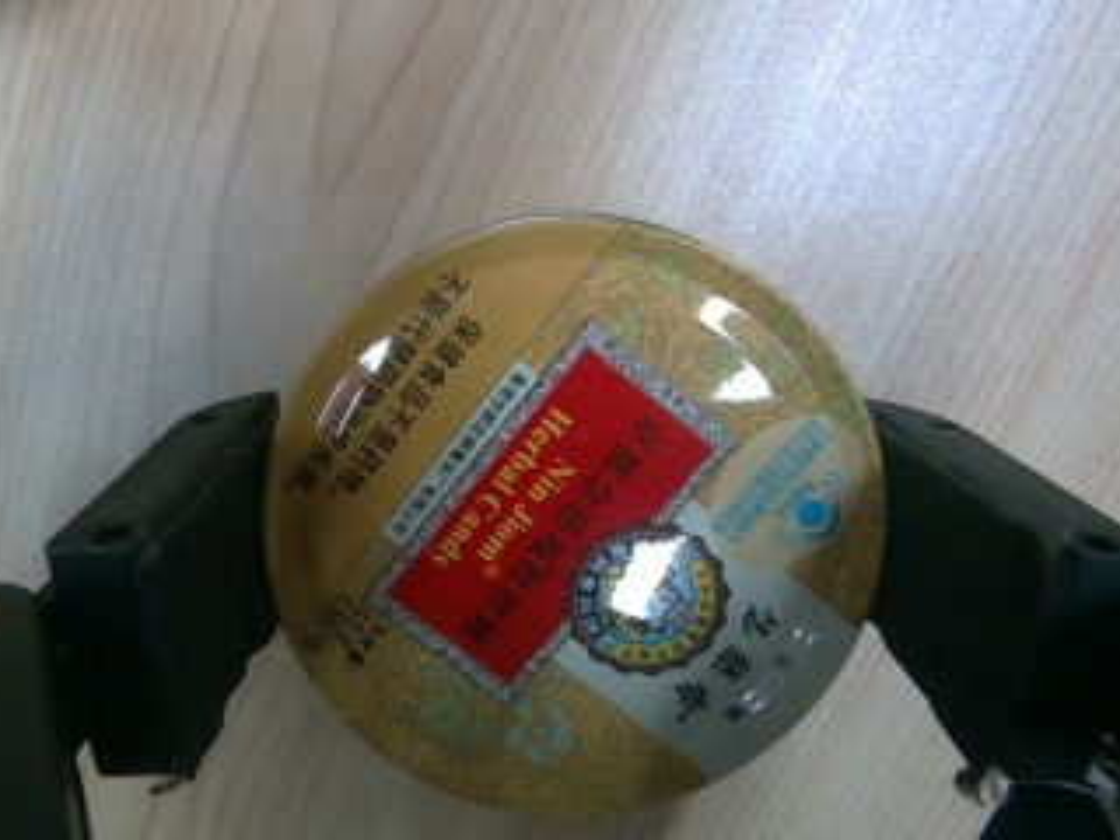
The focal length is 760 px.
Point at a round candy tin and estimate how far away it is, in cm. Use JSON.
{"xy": [575, 470], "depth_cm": 7.5}
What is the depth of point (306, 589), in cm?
8.0
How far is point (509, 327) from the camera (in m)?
0.073
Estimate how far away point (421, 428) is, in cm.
7.5
